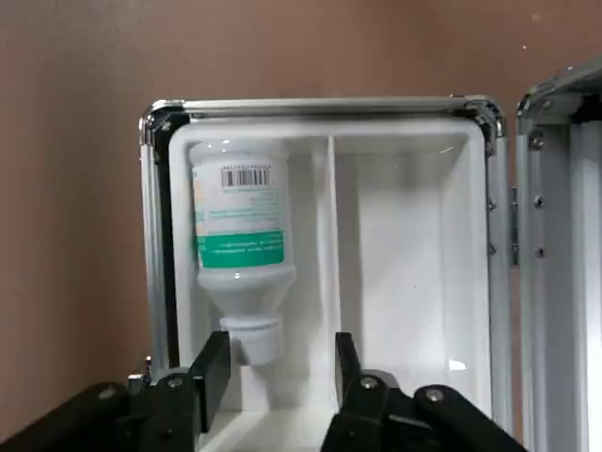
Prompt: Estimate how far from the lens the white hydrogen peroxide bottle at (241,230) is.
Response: I'd estimate 15.3 cm.

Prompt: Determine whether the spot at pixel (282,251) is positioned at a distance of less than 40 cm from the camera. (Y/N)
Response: Y

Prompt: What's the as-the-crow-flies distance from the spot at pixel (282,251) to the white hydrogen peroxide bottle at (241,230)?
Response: About 2.0 cm, straight-line.

